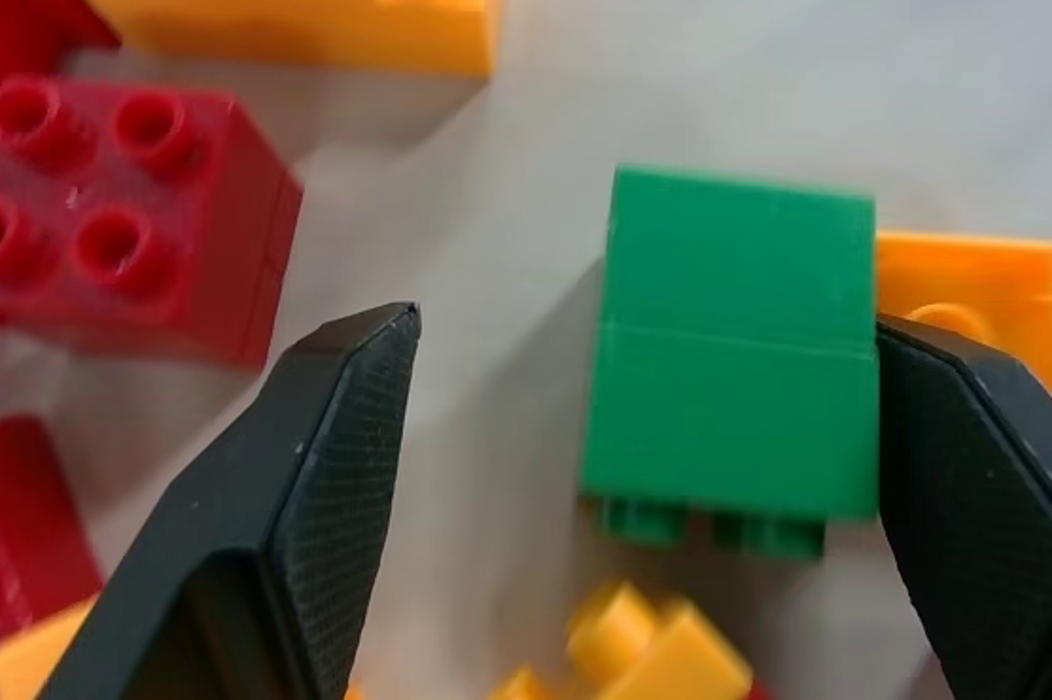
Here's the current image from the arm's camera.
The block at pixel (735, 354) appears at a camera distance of 86 millimeters.
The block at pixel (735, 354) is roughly 32 millimeters across.
